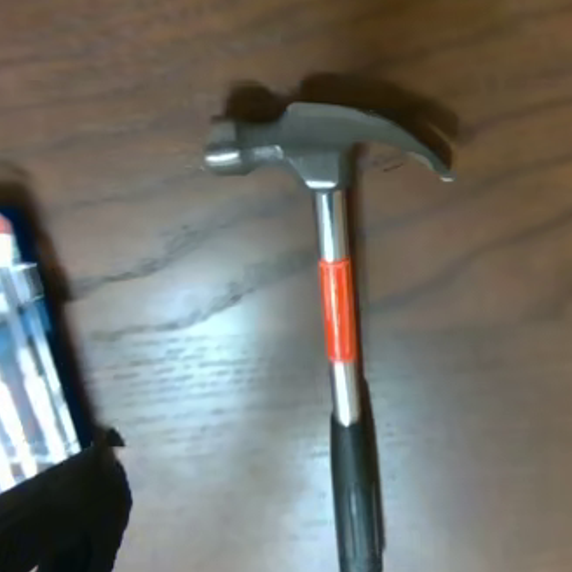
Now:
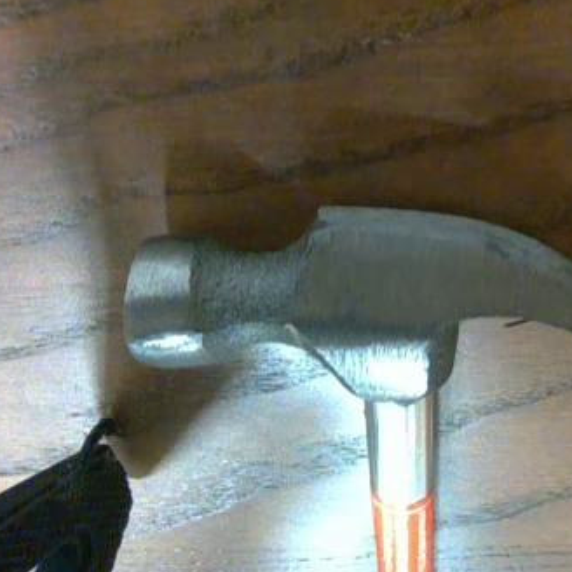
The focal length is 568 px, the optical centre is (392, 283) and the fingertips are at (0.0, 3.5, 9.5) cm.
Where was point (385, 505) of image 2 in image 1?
[324, 263]
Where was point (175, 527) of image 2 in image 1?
[210, 318]
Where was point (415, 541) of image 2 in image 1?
[340, 288]
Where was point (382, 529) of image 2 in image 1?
[323, 282]
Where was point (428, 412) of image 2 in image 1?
[341, 205]
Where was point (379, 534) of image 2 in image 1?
[322, 287]
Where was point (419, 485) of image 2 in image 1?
[342, 250]
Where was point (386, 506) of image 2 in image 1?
[325, 264]
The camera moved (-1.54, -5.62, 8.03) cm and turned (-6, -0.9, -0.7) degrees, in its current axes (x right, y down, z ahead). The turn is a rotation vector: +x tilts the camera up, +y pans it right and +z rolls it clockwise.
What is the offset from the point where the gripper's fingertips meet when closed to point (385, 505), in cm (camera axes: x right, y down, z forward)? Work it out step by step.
Same point in image 1: (324, 263)
Lens distortion: small
Without the rotation = (324, 263) rotated by (6, 0.9, 0.7) degrees = (333, 202)
Shift in y = 202 - 505 = -303 px
Pixels from centre = 202 - 283 = -81 px
Depth = (focal length * move down - pixels from centre * move ahead) / shift = (568 * (-5.62) - (-81) * 8.03) / (-303) = (-3192.16 - (-650.43)) / (-303) = -2541.73 / (-303) = 8.4 cm
Right of the camera = (x - centre x) * depth / focal length = (385 - 392) * 8.4 / 568 = -0.1 cm
Down from the camera = (y - centre y) * depth / focal length = (505 - 283) * 8.4 / 568 = 3.3 cm
From the fingertips = (right, down, depth) - fingertips = (-0.1, 3.3, 8.4) - (0.0, 3.5, 9.5) = (-0.1, -0.2, -1.1) cm
Between the fingers? yes
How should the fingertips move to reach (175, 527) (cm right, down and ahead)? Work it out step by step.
Same point in image 1: (210, 318)
Lens distortion: small
Without the rotation = (210, 318) rotated by (6, 0.9, 0.7) degrees = (220, 256)
Shift in y = 256 - 527 = -271 px
Pixels from centre = 256 - 283 = -27 px
Depth = (focal length * move down - pixels from centre * move ahead) / shift = (568 * (-5.62) - (-27) * 8.03) / (-271) = (-3192.16 - (-216.81)) / (-271) = -2975.35 / (-271) = 11.0 cm
Right of the camera = (x - centre x) * depth / focal length = (175 - 392) * 11.0 / 568 = -4.2 cm
Down from the camera = (y - centre y) * depth / focal length = (527 - 283) * 11.0 / 568 = 4.7 cm
From the fingertips = (right, down, depth) - fingertips = (-4.2, 4.7, 11.0) - (0.0, 3.5, 9.5) = (-4.2, 1.2, 1.5) cm
Between the fingers? no
